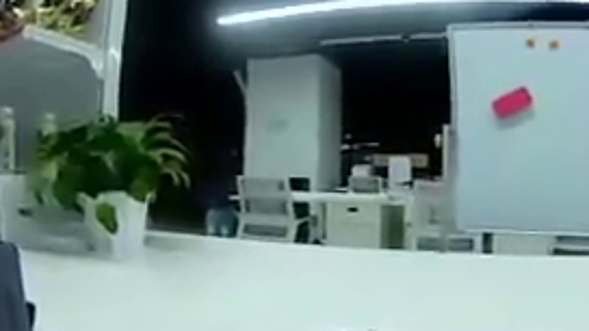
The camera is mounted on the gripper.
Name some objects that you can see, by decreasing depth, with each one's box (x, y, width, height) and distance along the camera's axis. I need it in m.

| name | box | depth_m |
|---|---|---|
| white office chair | [238, 175, 76, 67] | 3.569 |
| red whiteboard eraser | [492, 87, 41, 32] | 1.143 |
| green potted plant | [30, 117, 158, 140] | 0.870 |

